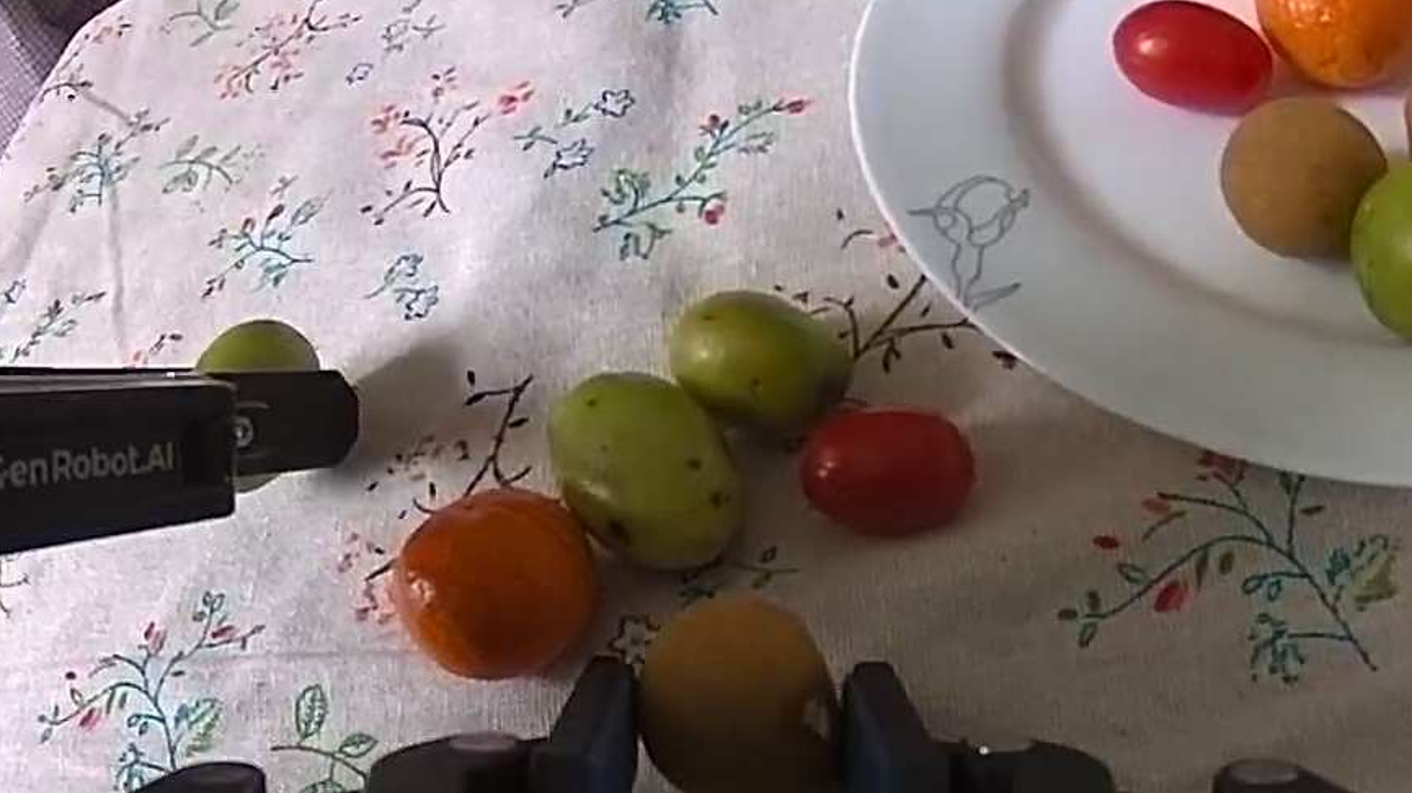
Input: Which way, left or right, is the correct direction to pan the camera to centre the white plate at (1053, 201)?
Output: right
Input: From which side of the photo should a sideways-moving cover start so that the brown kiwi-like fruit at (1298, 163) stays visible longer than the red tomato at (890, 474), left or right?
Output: left
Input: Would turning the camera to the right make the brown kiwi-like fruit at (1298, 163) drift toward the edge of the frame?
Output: no
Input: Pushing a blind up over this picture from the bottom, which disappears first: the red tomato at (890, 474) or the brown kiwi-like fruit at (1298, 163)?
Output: the red tomato
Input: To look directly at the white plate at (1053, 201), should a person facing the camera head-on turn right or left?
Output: left
